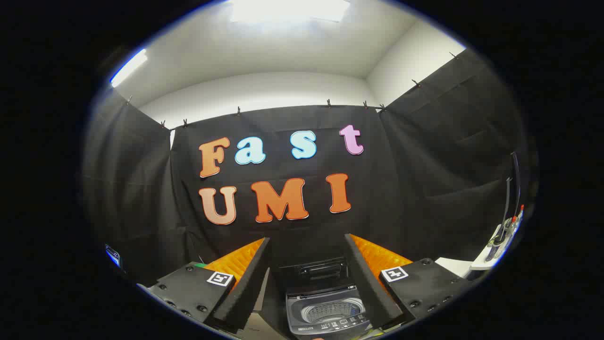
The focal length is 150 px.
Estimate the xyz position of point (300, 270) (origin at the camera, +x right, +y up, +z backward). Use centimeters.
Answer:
(-2.6, -46.4, -54.9)

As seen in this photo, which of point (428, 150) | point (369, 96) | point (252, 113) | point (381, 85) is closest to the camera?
point (428, 150)

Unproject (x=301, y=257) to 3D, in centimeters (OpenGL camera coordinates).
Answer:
(-4.0, -72.5, -105.4)

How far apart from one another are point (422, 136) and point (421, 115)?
23.9cm

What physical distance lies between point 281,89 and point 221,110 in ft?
3.403

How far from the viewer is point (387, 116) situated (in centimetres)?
141.6

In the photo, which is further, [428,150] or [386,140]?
[386,140]

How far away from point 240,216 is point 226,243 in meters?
0.332

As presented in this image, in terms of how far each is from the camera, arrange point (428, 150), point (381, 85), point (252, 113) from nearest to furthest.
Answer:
1. point (428, 150)
2. point (252, 113)
3. point (381, 85)

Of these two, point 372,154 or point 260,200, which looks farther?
point 372,154

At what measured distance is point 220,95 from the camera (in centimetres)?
194.9

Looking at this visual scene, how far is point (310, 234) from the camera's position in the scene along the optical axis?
1088mm

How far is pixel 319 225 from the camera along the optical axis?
3.613ft

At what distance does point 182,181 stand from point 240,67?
2.451 m

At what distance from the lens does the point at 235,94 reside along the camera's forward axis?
1.991 meters

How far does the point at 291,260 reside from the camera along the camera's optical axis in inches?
41.20

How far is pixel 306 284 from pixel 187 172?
1339 millimetres

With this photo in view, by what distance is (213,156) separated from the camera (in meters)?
1.136

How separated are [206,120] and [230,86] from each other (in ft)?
4.780

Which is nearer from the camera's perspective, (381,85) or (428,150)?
(428,150)

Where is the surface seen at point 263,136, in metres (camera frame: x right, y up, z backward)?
(-0.360, 0.380, -1.212)

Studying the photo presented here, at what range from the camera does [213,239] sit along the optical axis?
103.6 cm

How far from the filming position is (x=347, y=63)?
2125mm
